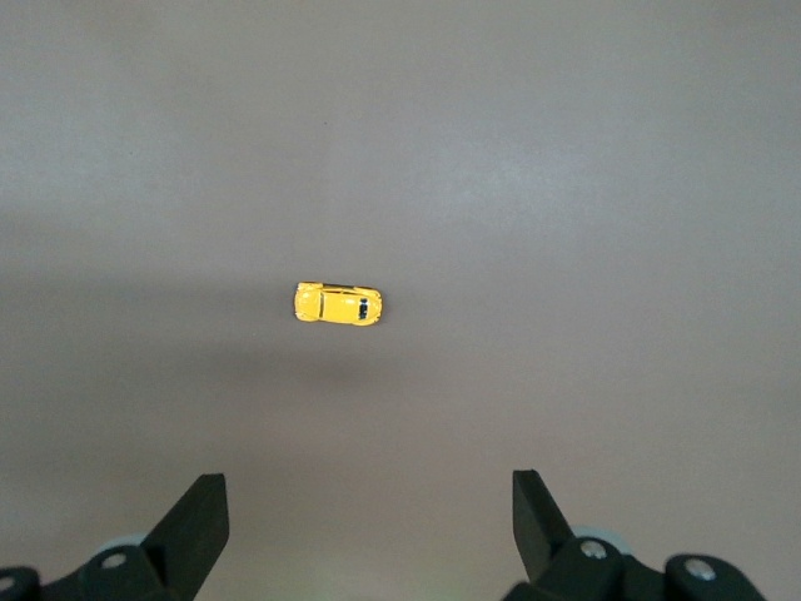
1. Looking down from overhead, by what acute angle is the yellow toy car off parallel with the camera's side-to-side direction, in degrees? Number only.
2
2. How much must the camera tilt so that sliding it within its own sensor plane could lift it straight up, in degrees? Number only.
81
